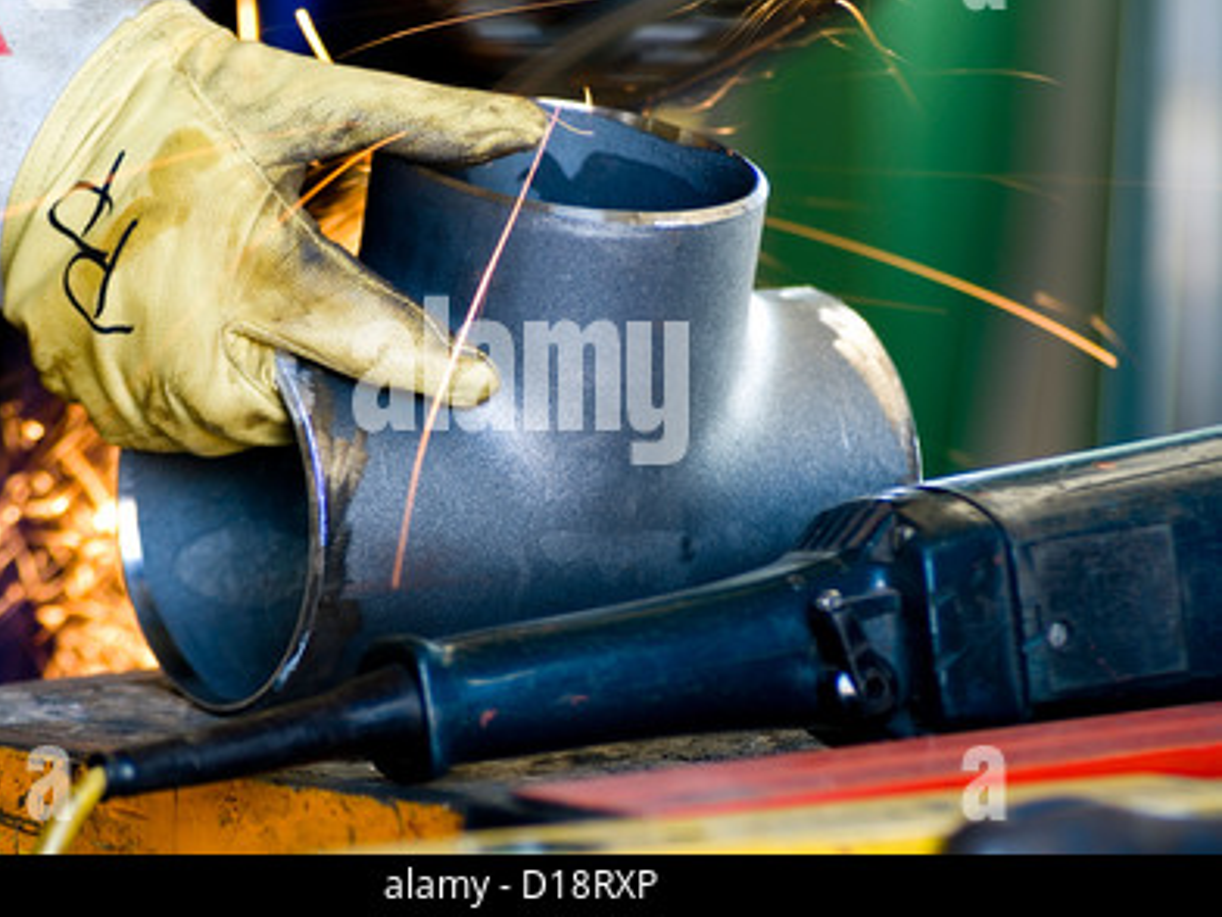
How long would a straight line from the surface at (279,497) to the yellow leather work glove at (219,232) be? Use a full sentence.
The actual distance between the surface at (279,497) and the yellow leather work glove at (219,232) is close to 12.9cm.
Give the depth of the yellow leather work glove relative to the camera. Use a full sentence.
Relative to the camera, the yellow leather work glove sits at a depth of 71.3cm.
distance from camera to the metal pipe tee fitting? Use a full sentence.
The metal pipe tee fitting appears at a camera distance of 72.1cm.
